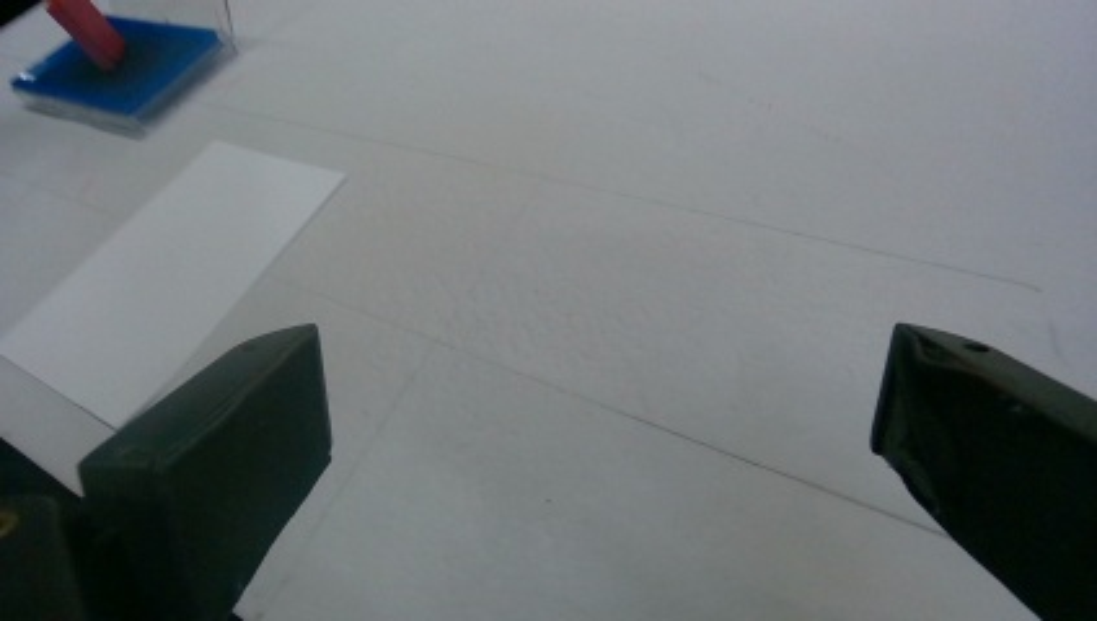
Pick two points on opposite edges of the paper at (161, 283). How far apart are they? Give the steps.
Physical span: about 14.7 cm
Opposite edges: (56, 389), (285, 161)
Span in pixels = sqrt((285 - 56)^2 + (389 - 161)^2) = 323 px
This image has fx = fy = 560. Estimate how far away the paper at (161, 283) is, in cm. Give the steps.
Distance from the camera = focal length * physical span / span in pixels = 560 * 14.7 / 323 = 25.5 cm
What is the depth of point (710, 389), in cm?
18.7
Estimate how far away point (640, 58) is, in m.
0.294
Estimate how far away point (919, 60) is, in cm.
25.5
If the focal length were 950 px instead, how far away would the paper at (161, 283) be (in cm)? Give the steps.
Distance from the camera = focal length * physical span / span in pixels = 950 * 14.7 / 323 = 43.2 cm
